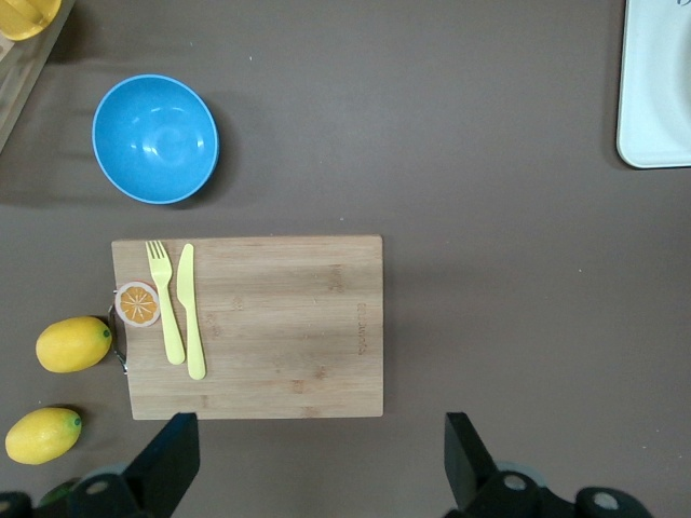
Give the depth of the cutting board at column 292, row 307 relative to the camera.
[A] 29 centimeters [B] 52 centimeters
-> [B] 52 centimeters
I'm curious how wide the orange at column 137, row 307 is.
[A] 11 centimeters [B] 43 centimeters [C] 22 centimeters [D] 6 centimeters
-> [D] 6 centimeters
If I'm looking through this camera, how far away is the orange at column 137, row 307?
[A] 52 centimeters [B] 93 centimeters [C] 29 centimeters
-> [A] 52 centimeters
